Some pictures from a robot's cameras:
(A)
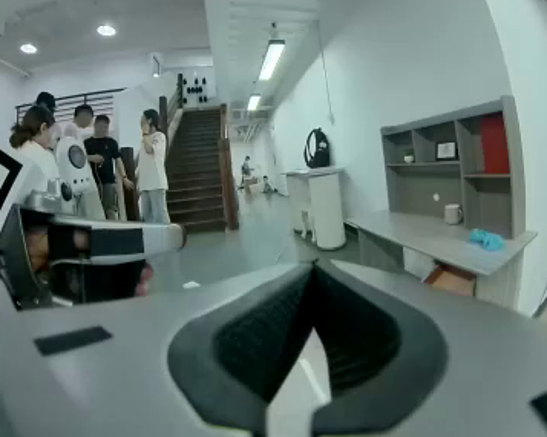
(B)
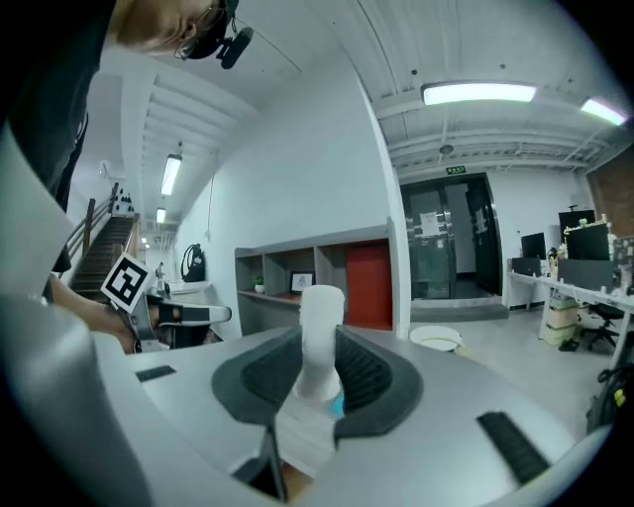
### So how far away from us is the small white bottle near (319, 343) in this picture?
0.10 metres

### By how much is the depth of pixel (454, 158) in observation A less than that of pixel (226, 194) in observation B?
0.33 metres

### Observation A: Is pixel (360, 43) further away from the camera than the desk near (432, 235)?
yes

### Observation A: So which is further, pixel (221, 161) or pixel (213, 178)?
pixel (213, 178)

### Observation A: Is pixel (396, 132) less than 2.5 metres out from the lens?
yes

